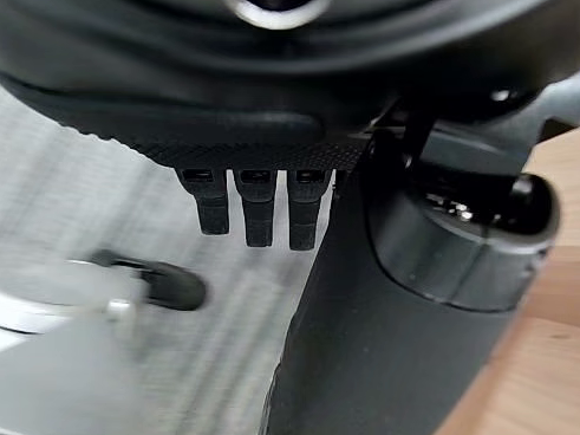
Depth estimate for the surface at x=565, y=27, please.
4.6 cm
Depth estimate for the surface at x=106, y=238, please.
51.8 cm
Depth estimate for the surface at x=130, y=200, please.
53.0 cm
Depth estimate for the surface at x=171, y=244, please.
55.3 cm
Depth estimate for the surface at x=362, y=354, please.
5.9 cm
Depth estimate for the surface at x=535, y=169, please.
38.6 cm
